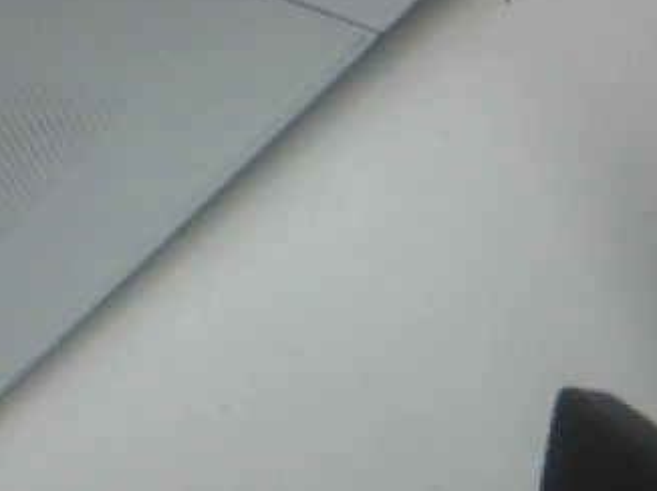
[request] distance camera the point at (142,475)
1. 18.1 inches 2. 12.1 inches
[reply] 2
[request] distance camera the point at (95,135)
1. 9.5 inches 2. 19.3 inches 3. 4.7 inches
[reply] 1
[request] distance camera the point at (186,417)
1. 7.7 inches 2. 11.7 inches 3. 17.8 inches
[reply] 2
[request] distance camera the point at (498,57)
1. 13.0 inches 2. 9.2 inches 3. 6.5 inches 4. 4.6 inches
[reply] 2
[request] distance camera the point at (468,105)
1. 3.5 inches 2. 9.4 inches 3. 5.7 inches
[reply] 2
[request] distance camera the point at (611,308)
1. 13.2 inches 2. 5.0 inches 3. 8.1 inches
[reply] 3
